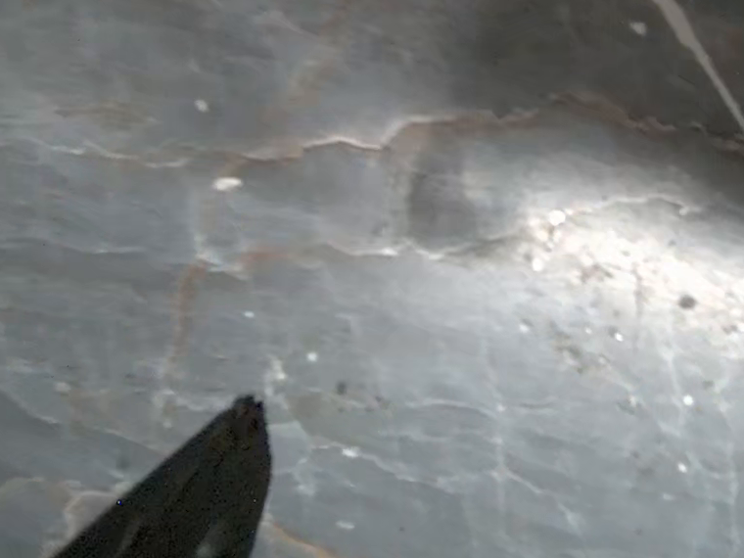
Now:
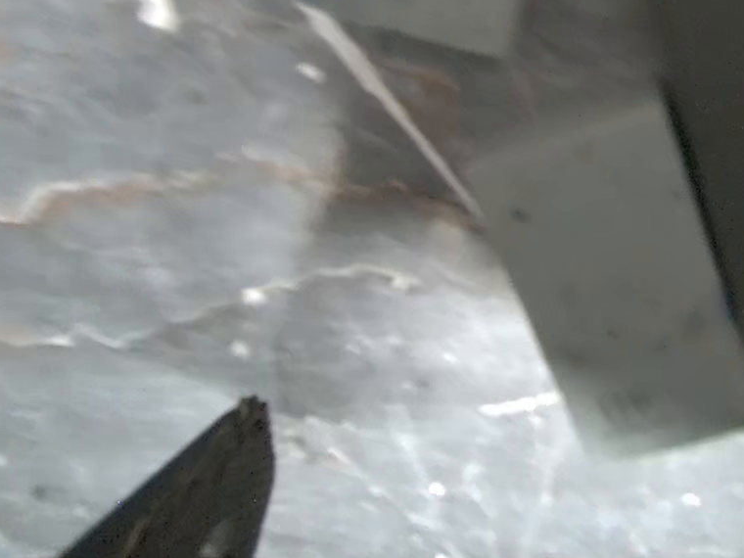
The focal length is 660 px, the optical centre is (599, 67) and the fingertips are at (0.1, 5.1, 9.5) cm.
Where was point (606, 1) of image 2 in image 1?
out of view
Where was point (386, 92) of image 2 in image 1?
[698, 46]
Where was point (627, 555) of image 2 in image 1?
out of view
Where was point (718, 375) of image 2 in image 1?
out of view
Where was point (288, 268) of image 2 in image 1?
[591, 194]
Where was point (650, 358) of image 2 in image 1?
out of view
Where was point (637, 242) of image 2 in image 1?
out of view
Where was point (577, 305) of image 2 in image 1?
out of view
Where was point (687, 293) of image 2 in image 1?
out of view
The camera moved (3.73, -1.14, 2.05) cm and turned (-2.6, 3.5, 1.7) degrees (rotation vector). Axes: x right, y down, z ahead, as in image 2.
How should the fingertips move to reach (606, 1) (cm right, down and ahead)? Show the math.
Same point in image 1: out of view, so can't triangulate
Estimated depth ≈ 8.1 cm
Right of the camera = (x − centre x) × depth / focal length = (606 − 599) × 8.1 / 660 = 0.1 cm
Down from the camera = (y − centre y) × depth / focal length = (1 − 67) × 8.1 / 660 = -0.8 cm
From the fingertips = (right, down, depth) − fingertips = (0.1, -0.8, 8.1) − (0.1, 5.1, 9.5) = (0.0, -5.9, -1.4) cm
Would closing now pinch that exact spot? no
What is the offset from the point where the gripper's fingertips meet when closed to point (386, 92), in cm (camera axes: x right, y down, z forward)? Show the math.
Same point in image 1: (698, 46)
Lens distortion: small
Corrected for the turn = (698, 46) rotated by (2.6, -3.5, -1.7) degrees = (656, 14)
Parallax in x = 656 − 386 = 270 px
Pixels from centre = 656 − 599 = 57 px
Depth = (focal length × move right − pixels from centre × move ahead) / parallax = (660 × 3.73 − 57 × 2.05) / 270 = (2461.8 − 116.85) / 270 = 2344.95 / 270 = 8.7 cm
Right of the camera = (x − centre x) × depth / focal length = (386 − 599) × 8.7 / 660 = -2.8 cm
Down from the camera = (y − centre y) × depth / focal length = (92 − 67) × 8.7 / 660 = 0.3 cm
From the fingertips = (right, down, depth) − fingertips = (-2.8, 0.3, 8.7) − (0.1, 5.1, 9.5) = (-2.9, -4.8, -0.8) cm
Would closing now pinch that exact spot? no
